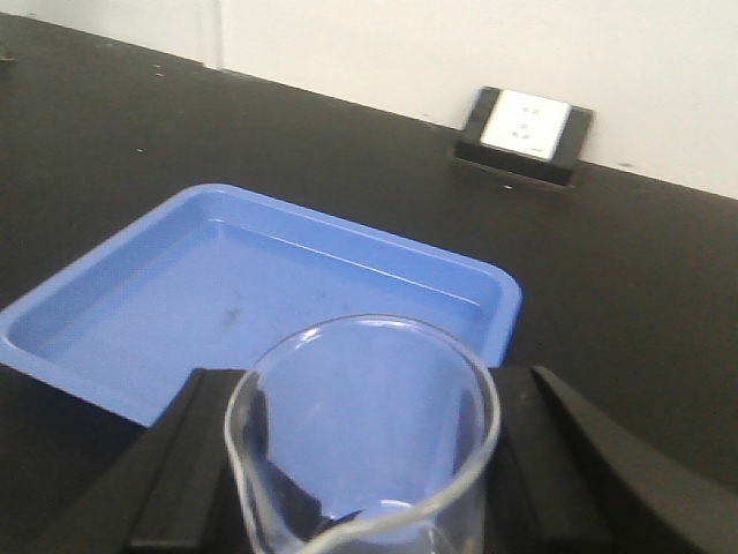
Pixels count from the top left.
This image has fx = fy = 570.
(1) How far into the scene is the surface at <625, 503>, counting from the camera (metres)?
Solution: It's roughly 0.072 m from the lens.
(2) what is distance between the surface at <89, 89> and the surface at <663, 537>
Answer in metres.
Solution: ~0.906 m
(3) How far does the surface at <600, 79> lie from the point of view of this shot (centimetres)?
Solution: Roughly 69.9 cm.
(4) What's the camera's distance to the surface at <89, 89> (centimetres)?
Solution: I'd say 81.5 cm.
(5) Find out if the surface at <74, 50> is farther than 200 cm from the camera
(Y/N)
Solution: N
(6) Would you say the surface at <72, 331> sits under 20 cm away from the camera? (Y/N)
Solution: N
